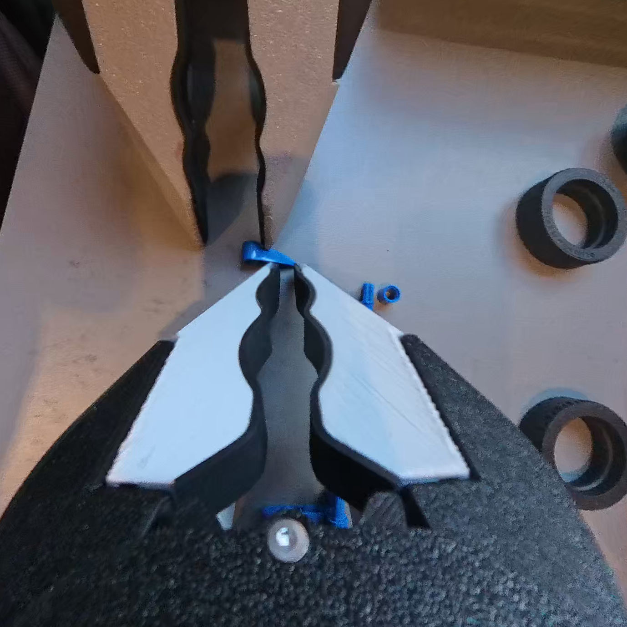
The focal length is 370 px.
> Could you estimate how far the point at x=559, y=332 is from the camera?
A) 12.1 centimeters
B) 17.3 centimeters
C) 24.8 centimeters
B) 17.3 centimeters
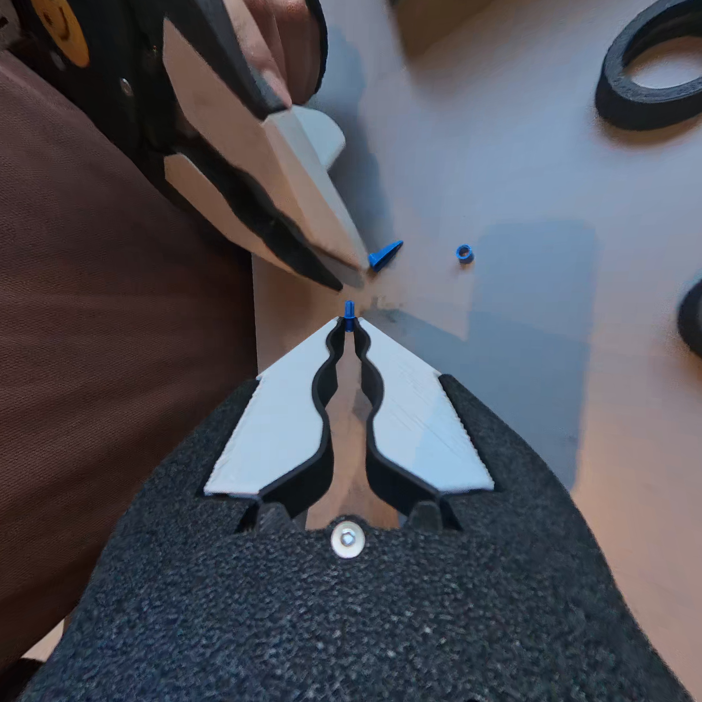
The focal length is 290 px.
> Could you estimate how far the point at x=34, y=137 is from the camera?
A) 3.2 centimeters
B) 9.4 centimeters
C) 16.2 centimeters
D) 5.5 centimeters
C) 16.2 centimeters
